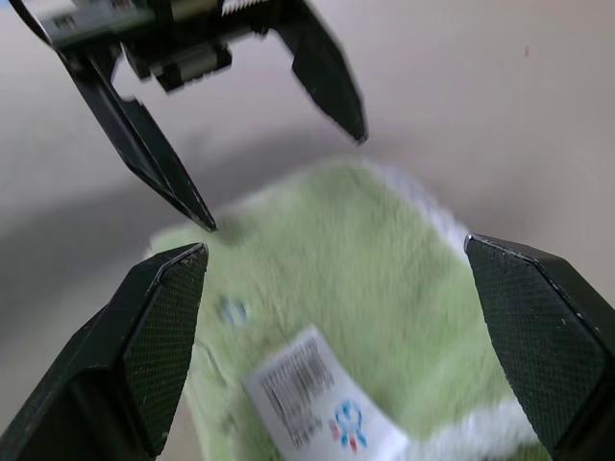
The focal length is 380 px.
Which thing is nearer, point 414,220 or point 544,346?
point 544,346

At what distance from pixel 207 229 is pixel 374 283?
7.8 centimetres

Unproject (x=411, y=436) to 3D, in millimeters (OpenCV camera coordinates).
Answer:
(39, 74, 134)

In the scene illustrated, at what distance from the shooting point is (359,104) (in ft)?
0.549

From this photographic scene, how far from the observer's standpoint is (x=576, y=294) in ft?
0.217

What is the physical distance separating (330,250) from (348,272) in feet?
0.047

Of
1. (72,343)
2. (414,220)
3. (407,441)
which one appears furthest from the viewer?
(414,220)

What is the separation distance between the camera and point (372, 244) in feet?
0.592

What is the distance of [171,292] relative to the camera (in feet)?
0.254

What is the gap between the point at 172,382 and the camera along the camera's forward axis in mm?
76

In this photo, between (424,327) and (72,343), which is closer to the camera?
(72,343)

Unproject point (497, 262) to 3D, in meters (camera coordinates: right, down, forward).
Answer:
(0.045, 0.008, 0.087)

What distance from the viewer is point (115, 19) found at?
0.132 meters

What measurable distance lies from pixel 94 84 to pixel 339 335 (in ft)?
0.443

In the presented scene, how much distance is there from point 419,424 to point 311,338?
5.1cm

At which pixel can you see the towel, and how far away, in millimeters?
(383, 317), 162 millimeters

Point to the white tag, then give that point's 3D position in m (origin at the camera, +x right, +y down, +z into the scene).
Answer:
[321,407], at (0.007, 0.068, 0.145)

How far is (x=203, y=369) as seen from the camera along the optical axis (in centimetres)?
15.4

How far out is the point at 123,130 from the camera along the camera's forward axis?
135 millimetres
